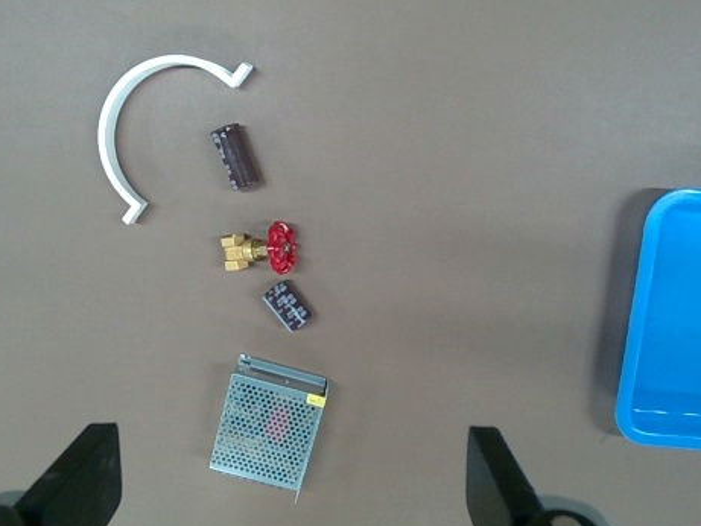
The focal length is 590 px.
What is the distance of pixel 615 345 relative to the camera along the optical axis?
2.069 feet

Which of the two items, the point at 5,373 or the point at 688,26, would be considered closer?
the point at 688,26

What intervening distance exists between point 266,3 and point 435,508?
1.848ft

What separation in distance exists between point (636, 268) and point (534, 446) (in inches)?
8.60

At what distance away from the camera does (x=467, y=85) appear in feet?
1.892

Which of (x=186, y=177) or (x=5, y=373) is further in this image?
(x=5, y=373)

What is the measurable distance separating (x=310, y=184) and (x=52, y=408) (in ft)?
1.240

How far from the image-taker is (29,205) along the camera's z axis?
1.963 feet

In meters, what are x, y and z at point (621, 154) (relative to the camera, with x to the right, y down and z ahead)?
(0.270, -0.109, 0.591)

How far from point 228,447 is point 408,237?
11.26 inches

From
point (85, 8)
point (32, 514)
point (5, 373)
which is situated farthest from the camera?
point (5, 373)

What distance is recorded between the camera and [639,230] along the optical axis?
0.607m

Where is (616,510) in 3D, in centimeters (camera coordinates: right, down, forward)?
(29.3, 27.2, 66.8)

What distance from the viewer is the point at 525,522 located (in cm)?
11.6

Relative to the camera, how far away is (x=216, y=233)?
0.606 meters

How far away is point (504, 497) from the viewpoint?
0.395 feet

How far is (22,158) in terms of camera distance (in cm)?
58.8

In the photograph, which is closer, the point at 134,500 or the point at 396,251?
the point at 396,251

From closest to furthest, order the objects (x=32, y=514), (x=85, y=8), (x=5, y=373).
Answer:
(x=32, y=514) → (x=85, y=8) → (x=5, y=373)

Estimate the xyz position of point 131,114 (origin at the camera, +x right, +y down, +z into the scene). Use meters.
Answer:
(-0.221, -0.150, 0.581)

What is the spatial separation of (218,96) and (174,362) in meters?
0.285

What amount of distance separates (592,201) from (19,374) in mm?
636

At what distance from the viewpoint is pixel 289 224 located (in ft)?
1.980
